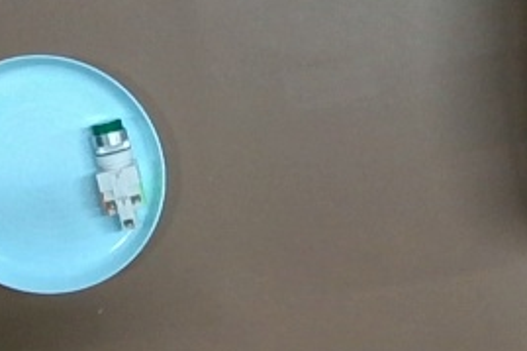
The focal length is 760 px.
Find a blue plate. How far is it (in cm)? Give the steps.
Position in the image: (6, 155)
Edges: (45, 55), (45, 293)
Size in the image = 293 - 55 = 238 px
True size ≈ 18.4 cm
Distance from the camera = focal length · true size / size in the image = 760 · 18.4 / 238 = 58.8 cm
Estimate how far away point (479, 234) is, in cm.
59.9
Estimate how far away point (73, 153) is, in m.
0.58
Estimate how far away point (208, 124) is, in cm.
58.2
